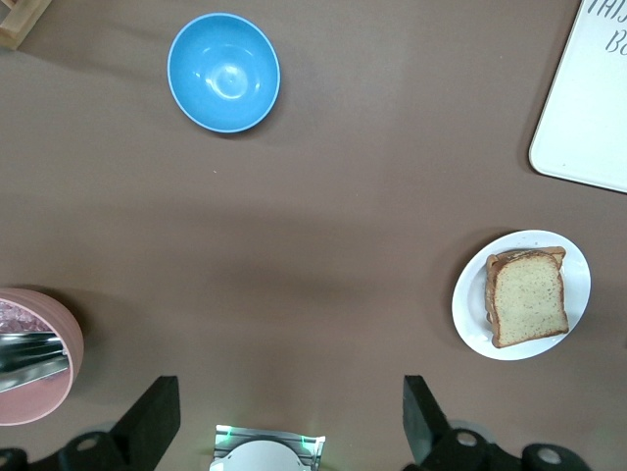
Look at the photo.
Question: Measure how much further back pixel <113, 384> is relative to pixel <181, 154>. (Unit: centimeters)
Answer: Around 9.5 cm, I think.

Question: Distance between pixel <301, 203> and pixel <27, 347> please
(Unit: centimeters)
Answer: About 45.3 cm apart.

Question: Based on this photo, what's the distance between pixel <269, 235> and pixel <181, 154>? (Unit: centimeters)
Answer: I'd say 17.0 cm.

Question: Determine the distance from pixel <280, 81> to pixel <53, 36>. (Unit: centimeters)
Answer: Straight line: 29.4 cm.

Question: what depth is pixel <269, 235> at
(Unit: centimeters)
Answer: The camera is 57.3 cm from pixel <269, 235>.

Question: Give me the depth of pixel <27, 347>. (Unit: centimeters)
Answer: Its depth is about 55.1 cm.

Question: Please report the distance between the lens and pixel <53, 36>. (Unit: centimeters)
Answer: About 48.3 cm.

